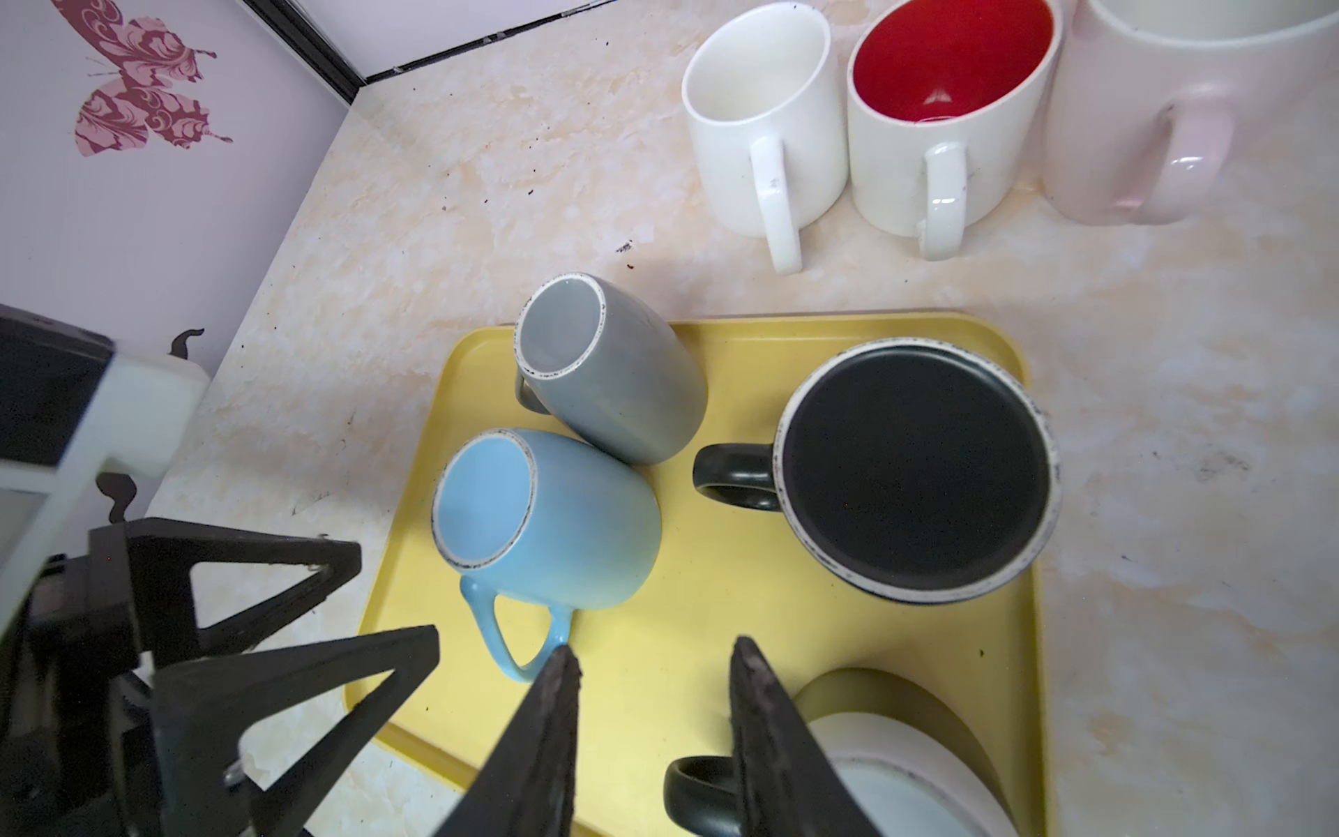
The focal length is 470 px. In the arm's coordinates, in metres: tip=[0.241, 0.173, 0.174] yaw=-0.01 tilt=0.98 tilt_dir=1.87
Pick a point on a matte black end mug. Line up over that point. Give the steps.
Matte black end mug: pixel (909, 469)
Going straight down, the gripper lands at: (789, 658)
Offset right in the image ~ 0.059 m
Offset up in the image ~ 0.053 m
Image right, in the arm's axes = (cos(yaw), sin(yaw)) = (cos(-0.01), sin(-0.01)) = (1.000, -0.010)
Image up, in the arm's axes = (-sin(yaw), cos(yaw)) = (0.010, 1.000)
Move = offset right * image right + offset up * image up = 0.059 * (1.000, -0.010) + 0.053 * (0.010, 1.000) = (0.060, 0.052) m
Goal = tip + move = (0.241, 0.173) + (0.060, 0.052) = (0.301, 0.225) m
Distance to move = sqrt(0.060**2 + 0.052**2) = 0.079 m
Lined up already (within 0.02 m)? 0.079 >= 0.02, so no
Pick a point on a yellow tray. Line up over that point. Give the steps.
Yellow tray: pixel (736, 579)
Going straight down, the gripper lands at: (789, 658)
Offset right in the image ~ -0.023 m
Offset up in the image ~ 0.035 m
Image right, in the arm's axes = (cos(yaw), sin(yaw)) = (cos(-0.01), sin(-0.01)) = (1.000, -0.010)
Image up, in the arm's axes = (-sin(yaw), cos(yaw)) = (0.010, 1.000)
Move = offset right * image right + offset up * image up = -0.023 * (1.000, -0.010) + 0.035 * (0.010, 1.000) = (-0.023, 0.035) m
Goal = tip + move = (0.241, 0.173) + (-0.023, 0.035) = (0.218, 0.208) m
Distance to move = sqrt((-0.023)**2 + 0.035**2) = 0.042 m
Lined up already (within 0.02 m)? 0.042 >= 0.02, so no
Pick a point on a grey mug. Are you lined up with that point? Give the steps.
Grey mug: pixel (607, 370)
Going straight down, the gripper lands at: (789, 658)
Offset right in the image ~ -0.053 m
Offset up in the image ~ 0.110 m
Image right, in the arm's axes = (cos(yaw), sin(yaw)) = (cos(-0.01), sin(-0.01)) = (1.000, -0.010)
Image up, in the arm's axes = (-sin(yaw), cos(yaw)) = (0.010, 1.000)
Move = offset right * image right + offset up * image up = -0.053 * (1.000, -0.010) + 0.110 * (0.010, 1.000) = (-0.052, 0.111) m
Goal = tip + move = (0.241, 0.173) + (-0.052, 0.111) = (0.189, 0.284) m
Distance to move = sqrt((-0.052)**2 + 0.111**2) = 0.123 m
Lined up (within 0.02 m)? 0.123 >= 0.02, so no
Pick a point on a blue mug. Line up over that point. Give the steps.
Blue mug: pixel (546, 515)
Going straight down, the gripper lands at: (789, 658)
Offset right in the image ~ -0.080 m
Offset up in the image ~ 0.050 m
Image right, in the arm's axes = (cos(yaw), sin(yaw)) = (cos(-0.01), sin(-0.01)) = (1.000, -0.010)
Image up, in the arm's axes = (-sin(yaw), cos(yaw)) = (0.010, 1.000)
Move = offset right * image right + offset up * image up = -0.080 * (1.000, -0.010) + 0.050 * (0.010, 1.000) = (-0.080, 0.051) m
Goal = tip + move = (0.241, 0.173) + (-0.080, 0.051) = (0.161, 0.224) m
Distance to move = sqrt((-0.080)**2 + 0.051**2) = 0.095 m
Lined up already (within 0.02 m)? 0.095 >= 0.02, so no
